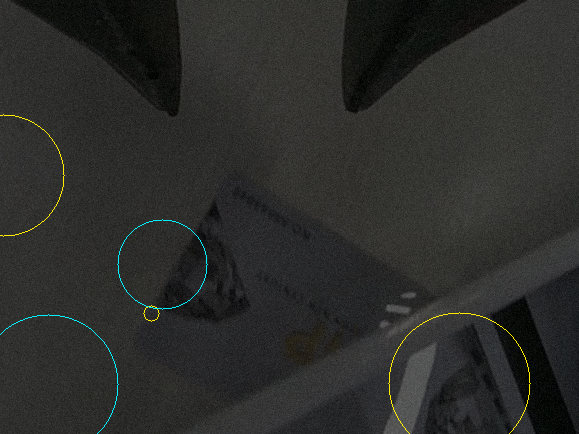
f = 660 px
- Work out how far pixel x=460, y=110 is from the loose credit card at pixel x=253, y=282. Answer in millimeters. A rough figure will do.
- I'd say 85 millimetres.
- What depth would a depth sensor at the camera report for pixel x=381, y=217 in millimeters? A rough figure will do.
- That's 191 millimetres.
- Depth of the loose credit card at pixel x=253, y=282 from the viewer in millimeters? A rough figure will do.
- I'd say 176 millimetres.
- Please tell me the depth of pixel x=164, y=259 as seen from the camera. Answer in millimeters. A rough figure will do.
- 169 millimetres, roughly.
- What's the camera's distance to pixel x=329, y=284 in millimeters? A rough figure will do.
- Roughly 183 millimetres from the viewpoint.
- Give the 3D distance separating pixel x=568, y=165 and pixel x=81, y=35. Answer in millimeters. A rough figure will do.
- About 170 millimetres apart.
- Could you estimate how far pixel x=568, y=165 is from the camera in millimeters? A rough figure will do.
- Roughly 216 millimetres from the viewpoint.
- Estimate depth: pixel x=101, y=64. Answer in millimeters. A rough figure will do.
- Roughly 170 millimetres from the viewpoint.
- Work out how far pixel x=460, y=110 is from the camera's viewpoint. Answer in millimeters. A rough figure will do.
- About 206 millimetres.
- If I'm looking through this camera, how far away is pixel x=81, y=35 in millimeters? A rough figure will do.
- 98 millimetres from the camera.
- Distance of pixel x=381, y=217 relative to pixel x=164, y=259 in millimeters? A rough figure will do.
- roughly 63 millimetres
